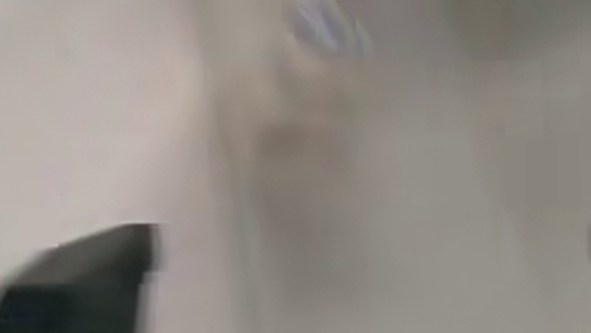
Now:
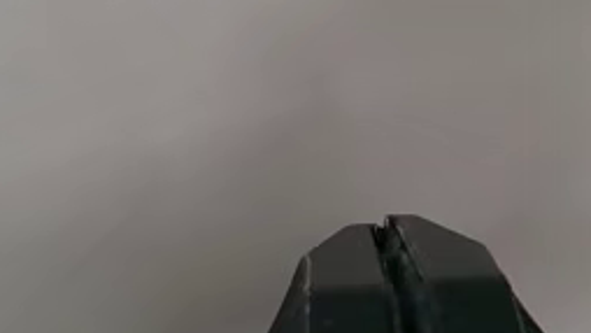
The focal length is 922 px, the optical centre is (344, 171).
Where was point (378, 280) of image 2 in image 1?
on the gripper
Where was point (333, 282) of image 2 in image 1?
on the gripper
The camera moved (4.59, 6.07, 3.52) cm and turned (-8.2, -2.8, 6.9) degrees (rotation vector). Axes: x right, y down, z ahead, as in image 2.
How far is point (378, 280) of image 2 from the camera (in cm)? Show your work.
In image 1: it moves with the camera, so can't triangulate
Depth: about 7.5 cm
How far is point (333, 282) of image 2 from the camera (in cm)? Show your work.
In image 1: it moves with the camera, so can't triangulate
Depth: about 7.5 cm
